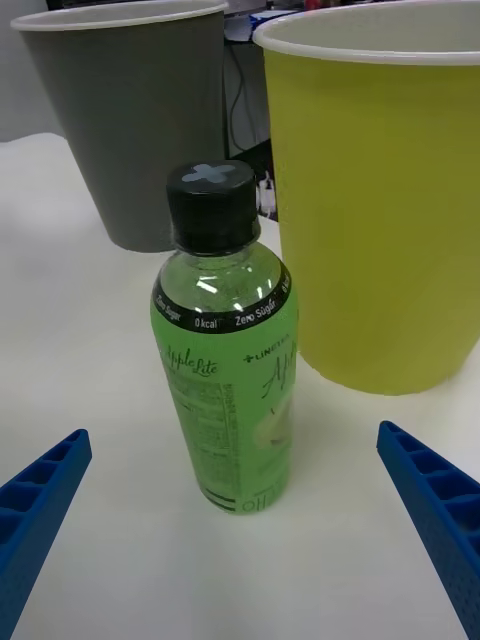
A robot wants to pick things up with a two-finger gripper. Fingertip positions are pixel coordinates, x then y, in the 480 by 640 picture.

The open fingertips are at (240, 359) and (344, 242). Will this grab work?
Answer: No

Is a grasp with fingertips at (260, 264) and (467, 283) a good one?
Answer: No

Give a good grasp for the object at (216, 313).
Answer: [[125, 263], [312, 271]]

